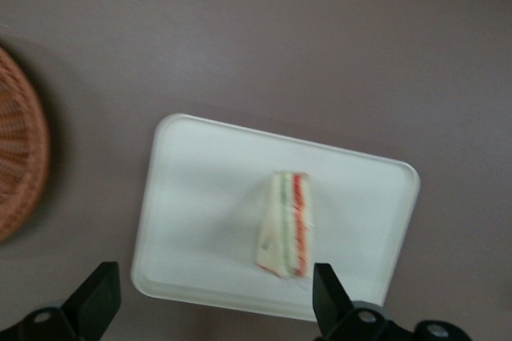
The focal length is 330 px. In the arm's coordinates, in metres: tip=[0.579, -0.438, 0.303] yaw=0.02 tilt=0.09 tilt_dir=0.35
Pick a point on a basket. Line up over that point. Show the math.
Basket: pixel (8, 129)
Going straight down, the gripper lands at: (216, 170)
Gap right in the picture ≈ -0.261 m
Gap up in the picture ≈ 0.060 m
Picture right, in the arm's axes = (cos(yaw), sin(yaw)) = (cos(0.02), sin(0.02)) = (1.000, 0.020)
Picture up, in the arm's axes = (-sin(yaw), cos(yaw)) = (-0.020, 1.000)
Move = gap right × picture right + gap up × picture up = -0.261 × (1.000, 0.020) + 0.060 × (-0.020, 1.000) = (-0.262, 0.055) m
Goal = tip + move = (0.579, -0.438) + (-0.262, 0.055) = (0.317, -0.383) m
Length of the move = √((-0.262)² + 0.055²) = 0.268 m
Lined up before moving (within 0.02 m)? 0.268 ≥ 0.02, so no
